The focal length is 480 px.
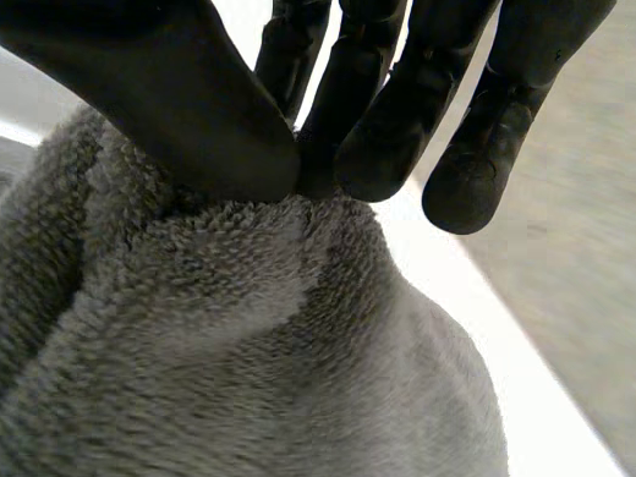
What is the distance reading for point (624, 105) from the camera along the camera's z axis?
0.623 m

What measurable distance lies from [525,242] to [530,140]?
0.154m

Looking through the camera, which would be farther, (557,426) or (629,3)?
(629,3)

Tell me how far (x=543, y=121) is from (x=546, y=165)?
0.069 metres

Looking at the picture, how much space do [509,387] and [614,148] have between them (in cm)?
34.3

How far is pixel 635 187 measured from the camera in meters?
0.591

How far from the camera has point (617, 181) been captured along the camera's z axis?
60.8 cm

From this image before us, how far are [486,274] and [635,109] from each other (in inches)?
11.11

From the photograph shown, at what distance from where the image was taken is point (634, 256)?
22.64 inches

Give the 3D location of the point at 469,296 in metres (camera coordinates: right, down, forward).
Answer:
(0.192, 0.074, 0.619)

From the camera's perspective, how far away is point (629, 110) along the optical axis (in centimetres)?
61.8

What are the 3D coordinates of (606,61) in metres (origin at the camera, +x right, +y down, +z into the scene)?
(0.390, -0.239, 0.653)

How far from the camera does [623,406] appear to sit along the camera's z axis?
54.8 cm

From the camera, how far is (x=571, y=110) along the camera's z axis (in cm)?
67.0

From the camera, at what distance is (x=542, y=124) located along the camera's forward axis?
696 millimetres

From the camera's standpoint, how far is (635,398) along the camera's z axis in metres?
0.541

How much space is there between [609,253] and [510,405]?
0.251 m

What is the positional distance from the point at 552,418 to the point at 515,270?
21.7cm

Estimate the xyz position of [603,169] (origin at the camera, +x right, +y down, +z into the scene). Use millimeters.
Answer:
(367, -89, 622)
